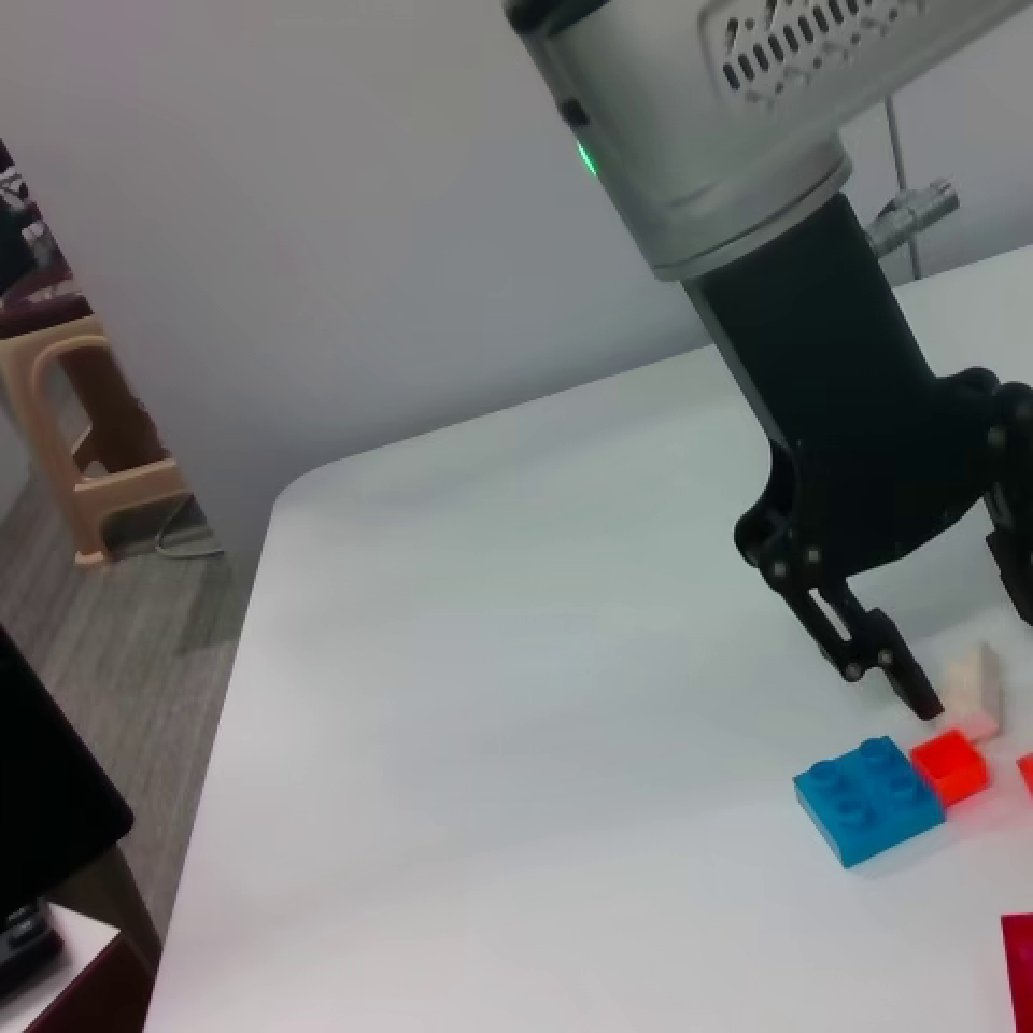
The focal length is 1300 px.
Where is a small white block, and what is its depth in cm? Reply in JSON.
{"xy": [973, 689], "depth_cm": 38.7}
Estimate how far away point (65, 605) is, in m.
2.284
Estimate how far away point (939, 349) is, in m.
0.594
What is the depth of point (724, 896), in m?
0.362
